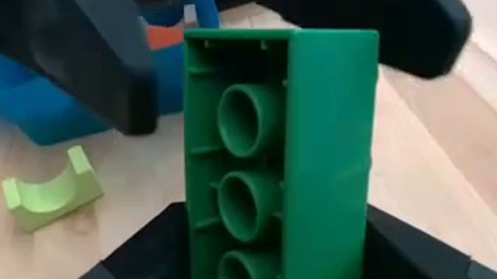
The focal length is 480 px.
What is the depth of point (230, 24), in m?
0.47
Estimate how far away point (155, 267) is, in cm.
7.4
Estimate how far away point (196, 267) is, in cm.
9.6
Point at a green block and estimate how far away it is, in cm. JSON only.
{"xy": [281, 204], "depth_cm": 8.2}
